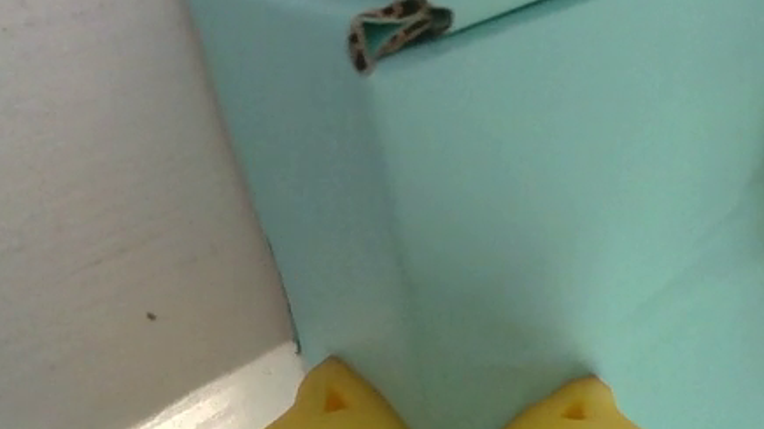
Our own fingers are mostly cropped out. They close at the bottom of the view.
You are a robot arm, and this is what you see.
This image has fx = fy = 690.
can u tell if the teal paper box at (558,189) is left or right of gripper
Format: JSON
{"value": "right"}
